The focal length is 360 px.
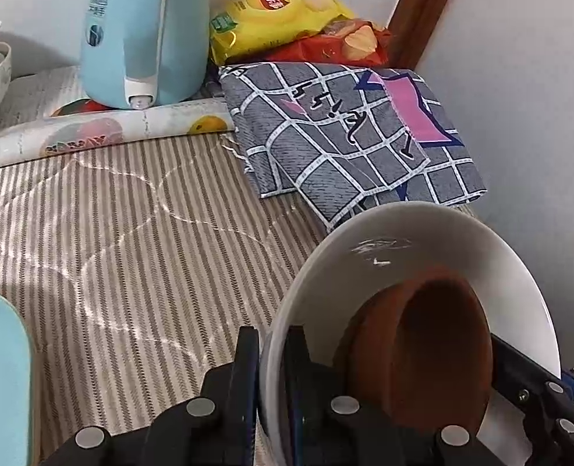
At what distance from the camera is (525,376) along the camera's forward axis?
0.351ft

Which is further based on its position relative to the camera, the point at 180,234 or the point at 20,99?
the point at 20,99

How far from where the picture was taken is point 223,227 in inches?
11.18

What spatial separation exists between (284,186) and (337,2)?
263 millimetres

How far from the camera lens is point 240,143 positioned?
0.321 metres

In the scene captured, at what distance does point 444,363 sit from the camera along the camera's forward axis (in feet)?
0.406

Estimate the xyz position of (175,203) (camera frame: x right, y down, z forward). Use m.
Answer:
(-0.092, -0.025, 0.285)

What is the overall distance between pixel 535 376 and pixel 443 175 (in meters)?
0.297

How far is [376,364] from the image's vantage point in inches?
3.52

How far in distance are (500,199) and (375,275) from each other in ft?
1.495

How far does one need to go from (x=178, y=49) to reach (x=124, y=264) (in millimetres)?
210

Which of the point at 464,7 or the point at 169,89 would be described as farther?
the point at 464,7

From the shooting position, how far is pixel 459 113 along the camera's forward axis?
510 millimetres

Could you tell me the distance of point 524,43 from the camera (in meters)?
0.366

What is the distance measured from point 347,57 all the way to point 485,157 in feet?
0.911

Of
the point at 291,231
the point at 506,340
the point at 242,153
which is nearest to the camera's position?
the point at 506,340

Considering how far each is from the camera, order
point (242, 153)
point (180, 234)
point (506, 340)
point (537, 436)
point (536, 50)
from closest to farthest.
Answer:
point (537, 436)
point (506, 340)
point (180, 234)
point (242, 153)
point (536, 50)

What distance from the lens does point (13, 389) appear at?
0.155m

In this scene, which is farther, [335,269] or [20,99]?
[20,99]

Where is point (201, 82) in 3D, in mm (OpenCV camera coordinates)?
(-93, -169, 366)

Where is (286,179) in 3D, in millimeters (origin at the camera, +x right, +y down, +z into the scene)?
(-1, -47, 310)

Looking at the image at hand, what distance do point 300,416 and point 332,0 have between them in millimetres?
446

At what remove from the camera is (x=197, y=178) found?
30.7cm
